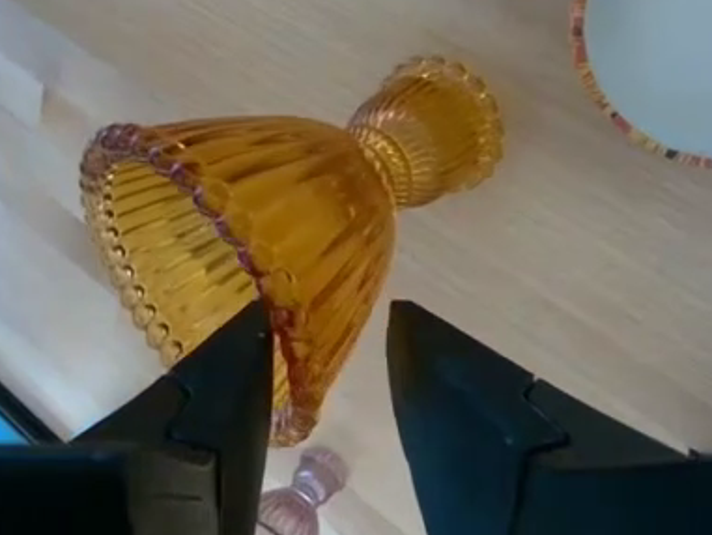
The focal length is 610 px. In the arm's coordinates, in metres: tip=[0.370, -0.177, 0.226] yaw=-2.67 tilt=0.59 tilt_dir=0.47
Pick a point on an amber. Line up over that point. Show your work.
Amber: at (240, 204)
Where the gripper would land: (328, 326)
Offset right in the picture: about -0.011 m
Offset up in the picture: about 0.024 m
Picture right, in the arm's axes = (cos(yaw), sin(yaw)) = (cos(-2.67), sin(-2.67)) = (-0.891, -0.454)
Picture up, in the arm's axes = (-sin(yaw), cos(yaw)) = (0.454, -0.891)
Move = offset right * picture right + offset up * picture up = -0.011 * (-0.891, -0.454) + 0.024 * (0.454, -0.891) = (0.021, -0.016) m
New position = tip + move = (0.370, -0.177) + (0.021, -0.016) = (0.391, -0.193) m
Length of the move = sqrt(0.021^2 + (-0.016)^2) = 0.026 m
Lined up before the move (within 0.02 m)? 0.026 >= 0.02, so no
